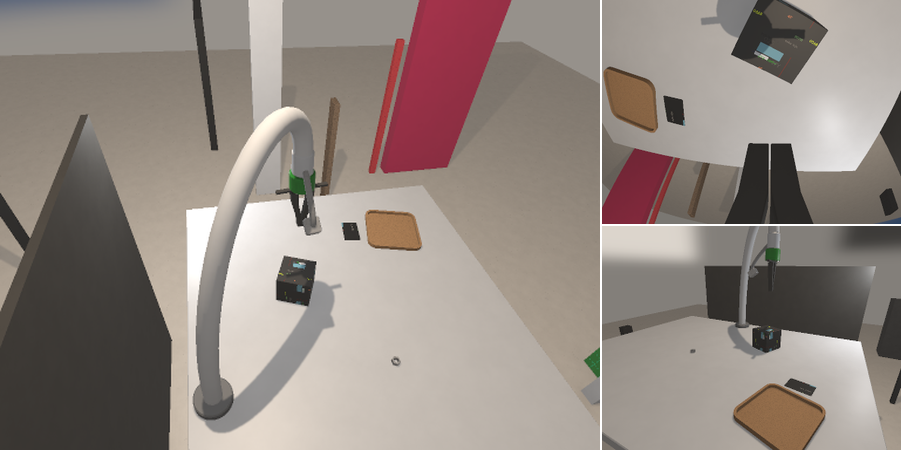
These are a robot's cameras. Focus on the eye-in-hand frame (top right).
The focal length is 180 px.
How far should the end effector advance along its axis to be level with the box (inches)? Roughly is fine. Tell me briefly. Answer: 7 inches along the approach axis.
does the gripper need to shift right to line up with the card Answer: no
The box: left or right of the hand? Tell me briefly. Answer: right
What forward distance along the gripper's pointing direction separates the fingertips from the card (inches)? Roughly is fine. Tell me briefly. Answer: Something like 10 inches.
